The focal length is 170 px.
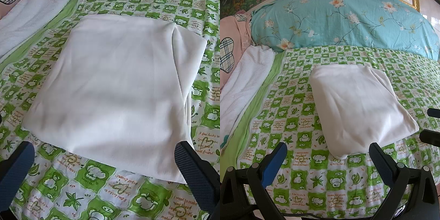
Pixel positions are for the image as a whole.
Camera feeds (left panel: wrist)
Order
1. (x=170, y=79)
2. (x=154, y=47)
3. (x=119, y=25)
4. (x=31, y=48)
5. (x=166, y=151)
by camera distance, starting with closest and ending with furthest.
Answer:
(x=166, y=151) → (x=170, y=79) → (x=154, y=47) → (x=119, y=25) → (x=31, y=48)

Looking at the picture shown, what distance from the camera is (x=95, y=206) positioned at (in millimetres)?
190

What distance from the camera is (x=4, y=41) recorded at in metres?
0.487

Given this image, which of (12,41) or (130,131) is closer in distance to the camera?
(130,131)

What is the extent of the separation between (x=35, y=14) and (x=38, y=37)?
0.566ft

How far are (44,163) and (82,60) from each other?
0.592 feet

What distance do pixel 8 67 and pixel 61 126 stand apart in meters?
0.346

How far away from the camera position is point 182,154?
0.104 metres

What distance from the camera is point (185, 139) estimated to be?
187mm

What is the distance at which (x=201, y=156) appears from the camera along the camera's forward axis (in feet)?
0.638

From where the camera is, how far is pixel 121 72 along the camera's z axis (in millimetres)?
249

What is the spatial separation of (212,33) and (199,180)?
1.260ft

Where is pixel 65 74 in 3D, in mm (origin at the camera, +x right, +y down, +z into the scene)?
(-72, -57, 257)

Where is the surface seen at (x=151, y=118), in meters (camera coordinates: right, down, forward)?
(0.053, 0.012, 0.213)

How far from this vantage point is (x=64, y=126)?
0.701 feet

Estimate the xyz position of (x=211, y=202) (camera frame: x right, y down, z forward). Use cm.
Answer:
(5.1, 4.8, 6.3)

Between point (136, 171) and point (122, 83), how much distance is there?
123mm

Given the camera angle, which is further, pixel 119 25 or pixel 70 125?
pixel 119 25

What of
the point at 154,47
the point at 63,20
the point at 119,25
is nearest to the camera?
the point at 154,47

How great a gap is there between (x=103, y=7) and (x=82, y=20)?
0.211m

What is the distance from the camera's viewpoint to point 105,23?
310 mm

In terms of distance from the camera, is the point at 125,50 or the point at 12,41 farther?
the point at 12,41

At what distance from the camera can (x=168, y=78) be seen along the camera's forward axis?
23.7 centimetres
